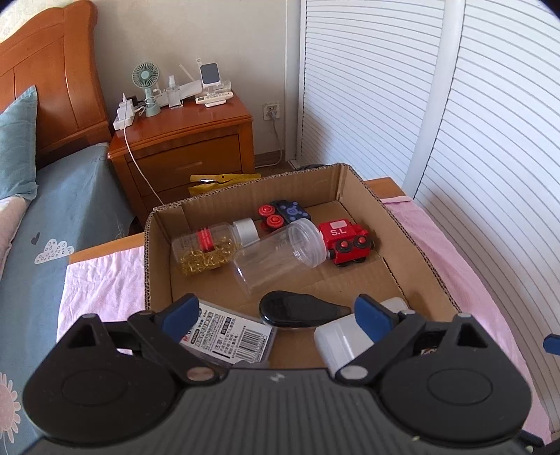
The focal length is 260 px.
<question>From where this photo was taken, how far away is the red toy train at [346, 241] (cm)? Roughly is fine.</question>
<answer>28 cm</answer>
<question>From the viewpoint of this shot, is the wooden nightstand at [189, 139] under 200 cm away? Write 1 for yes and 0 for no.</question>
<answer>1</answer>
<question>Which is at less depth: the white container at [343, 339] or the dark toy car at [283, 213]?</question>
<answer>the white container</answer>
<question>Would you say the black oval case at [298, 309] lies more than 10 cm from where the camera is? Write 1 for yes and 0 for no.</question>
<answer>1</answer>
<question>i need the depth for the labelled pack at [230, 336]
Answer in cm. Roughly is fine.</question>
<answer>22 cm</answer>
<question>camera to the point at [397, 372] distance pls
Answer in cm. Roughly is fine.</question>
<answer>6 cm</answer>
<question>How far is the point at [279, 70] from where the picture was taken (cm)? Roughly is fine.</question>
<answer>104 cm</answer>
